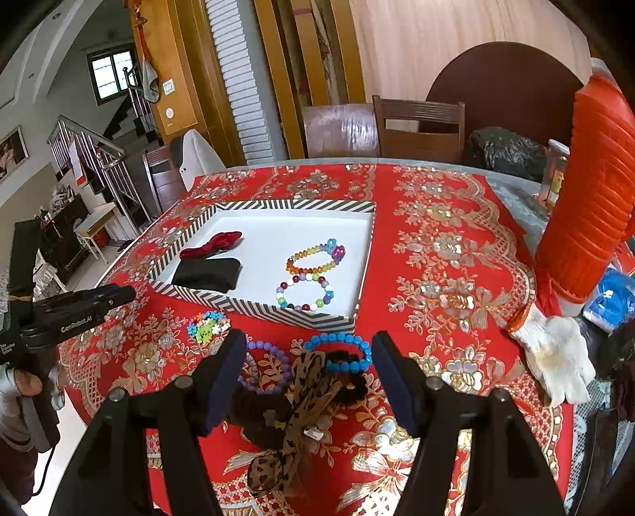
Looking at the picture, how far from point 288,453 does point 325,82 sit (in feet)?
4.045

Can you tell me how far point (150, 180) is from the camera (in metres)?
1.094

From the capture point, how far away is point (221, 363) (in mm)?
86

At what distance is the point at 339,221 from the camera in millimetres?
409

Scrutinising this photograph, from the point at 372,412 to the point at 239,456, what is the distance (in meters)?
0.132

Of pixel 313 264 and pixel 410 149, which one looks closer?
pixel 313 264

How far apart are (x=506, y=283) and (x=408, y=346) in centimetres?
18.2

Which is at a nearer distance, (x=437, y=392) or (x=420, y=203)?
(x=437, y=392)

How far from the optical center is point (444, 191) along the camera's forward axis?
446mm

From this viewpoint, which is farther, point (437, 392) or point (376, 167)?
point (376, 167)

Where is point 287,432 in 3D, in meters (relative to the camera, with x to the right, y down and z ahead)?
(-0.016, 0.134, 0.171)

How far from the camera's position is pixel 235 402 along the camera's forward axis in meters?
0.196

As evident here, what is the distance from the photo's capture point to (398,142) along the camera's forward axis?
83.8 centimetres

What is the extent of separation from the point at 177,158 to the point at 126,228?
1789 millimetres

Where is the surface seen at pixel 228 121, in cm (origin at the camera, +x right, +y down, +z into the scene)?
(-42.9, -82.3, 110.0)

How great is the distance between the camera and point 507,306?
0.230 m

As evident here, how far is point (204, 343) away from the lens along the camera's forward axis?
10.88 inches

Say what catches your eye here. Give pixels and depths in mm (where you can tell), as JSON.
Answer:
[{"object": "leopard bow", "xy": [310, 385], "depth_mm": 179}, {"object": "black scrunchie", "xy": [353, 383], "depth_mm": 214}, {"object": "purple bracelet", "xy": [264, 367]}, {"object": "colourful bracelet", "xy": [208, 324]}, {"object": "white glove", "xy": [556, 353]}, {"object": "ribbed orange cylinder", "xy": [587, 199]}]
